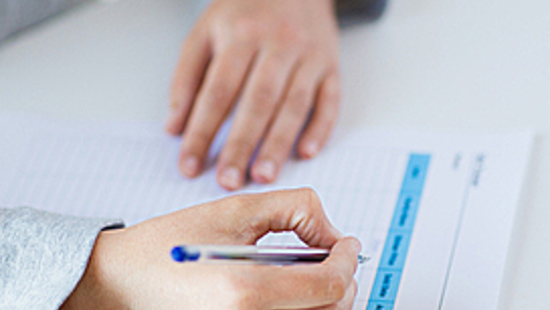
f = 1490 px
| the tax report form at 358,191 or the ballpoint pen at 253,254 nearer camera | ballpoint pen |
